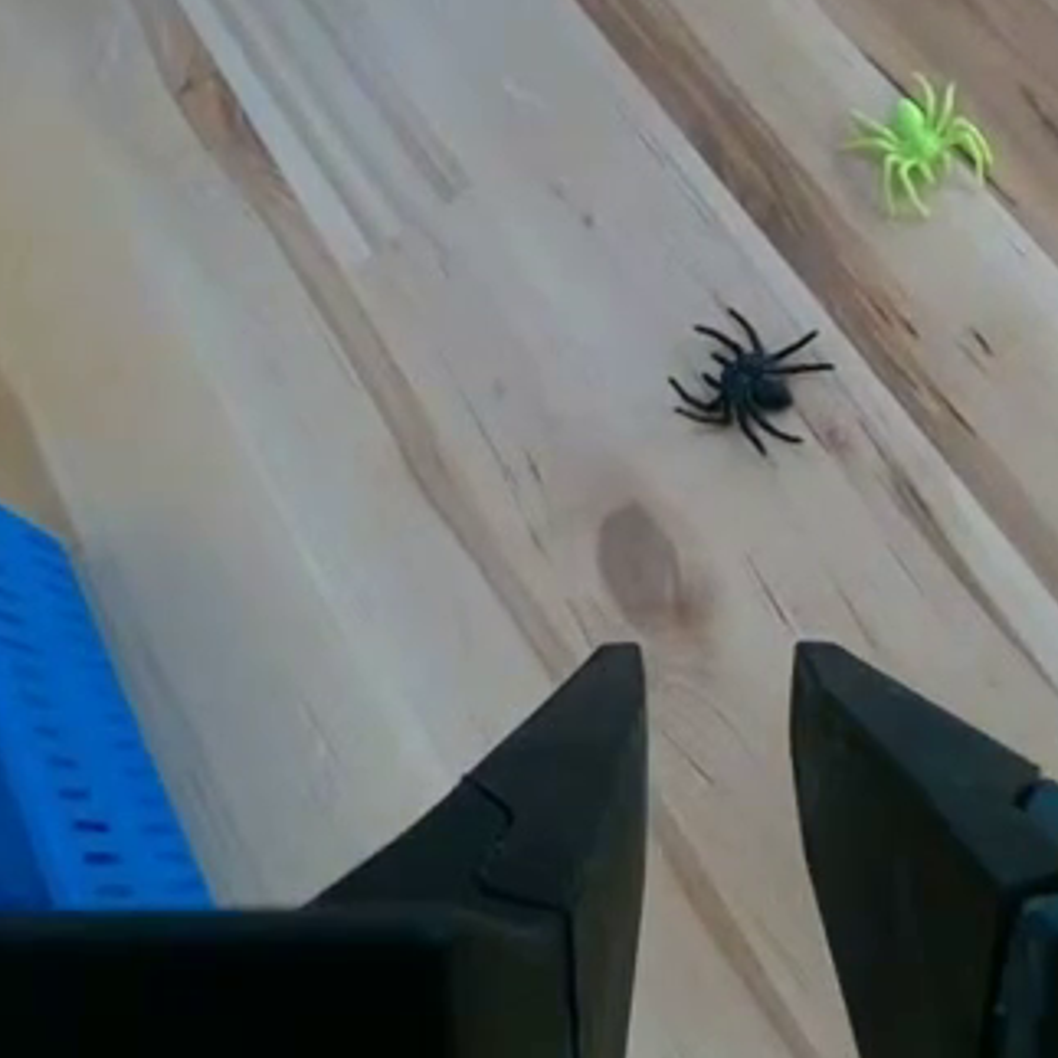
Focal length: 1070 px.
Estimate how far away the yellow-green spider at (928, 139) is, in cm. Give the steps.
Physical size ≈ 2.1 cm
Edges: (881, 169), (965, 118)
Apparent size = √((965 − 881)² + (169 − 118)²) = 98 px
Depth = focal length × physical size / apparent size = 1070 × 2.1 / 98 = 22.9 cm
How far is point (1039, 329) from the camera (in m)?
0.223
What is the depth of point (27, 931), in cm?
3.5
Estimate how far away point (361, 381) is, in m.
0.260
